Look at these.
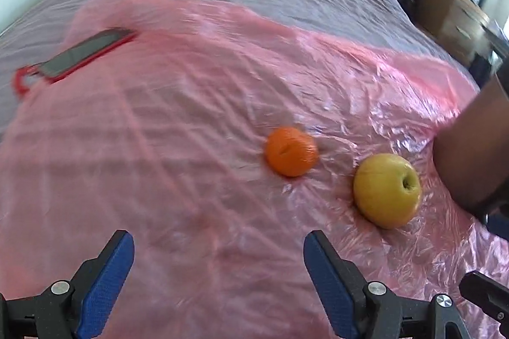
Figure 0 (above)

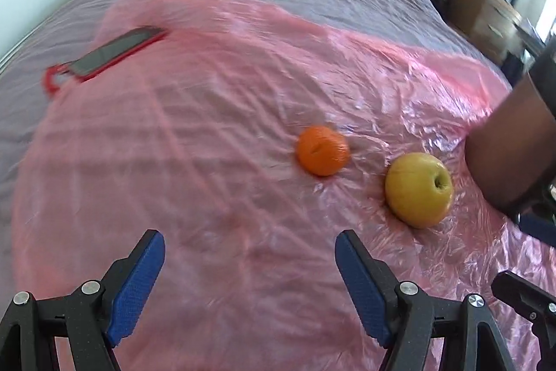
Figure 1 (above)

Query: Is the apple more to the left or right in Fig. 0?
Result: Right
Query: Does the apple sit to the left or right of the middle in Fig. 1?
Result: Right
